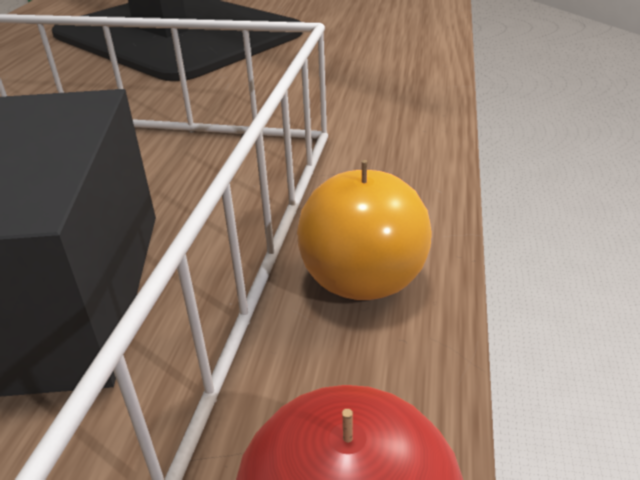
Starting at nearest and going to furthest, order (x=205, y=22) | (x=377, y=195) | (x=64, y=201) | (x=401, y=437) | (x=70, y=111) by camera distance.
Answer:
1. (x=401, y=437)
2. (x=64, y=201)
3. (x=377, y=195)
4. (x=70, y=111)
5. (x=205, y=22)

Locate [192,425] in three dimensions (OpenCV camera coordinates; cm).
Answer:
(-4.7, 6.9, 22.8)

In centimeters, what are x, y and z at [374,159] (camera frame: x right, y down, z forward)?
(3.5, -5.2, 39.7)

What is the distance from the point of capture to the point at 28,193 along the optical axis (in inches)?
8.91

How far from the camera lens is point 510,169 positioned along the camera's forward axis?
1.711 m

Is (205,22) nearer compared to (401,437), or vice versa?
(401,437)

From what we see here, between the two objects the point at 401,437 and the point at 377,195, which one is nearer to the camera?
the point at 401,437

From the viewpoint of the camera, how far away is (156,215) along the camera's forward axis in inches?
13.94

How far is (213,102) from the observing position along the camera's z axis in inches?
18.86

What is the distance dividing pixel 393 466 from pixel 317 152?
0.880ft

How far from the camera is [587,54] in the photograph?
2.388 m

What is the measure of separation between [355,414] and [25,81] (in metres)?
0.486

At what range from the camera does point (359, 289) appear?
26.5cm

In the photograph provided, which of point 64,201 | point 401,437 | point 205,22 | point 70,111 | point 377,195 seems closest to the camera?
point 401,437

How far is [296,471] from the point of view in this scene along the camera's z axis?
0.153 m

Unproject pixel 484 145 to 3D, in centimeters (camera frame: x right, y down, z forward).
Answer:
(49.0, -28.1, 182.8)

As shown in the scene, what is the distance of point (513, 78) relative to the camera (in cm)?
222.5

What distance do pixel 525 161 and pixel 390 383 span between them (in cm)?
161.9

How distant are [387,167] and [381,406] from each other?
240 mm

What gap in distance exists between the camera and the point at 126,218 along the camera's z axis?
289 mm

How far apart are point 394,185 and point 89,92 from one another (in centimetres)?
15.7

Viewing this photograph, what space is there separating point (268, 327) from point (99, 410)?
0.255 ft

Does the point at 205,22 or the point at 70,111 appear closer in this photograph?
the point at 70,111
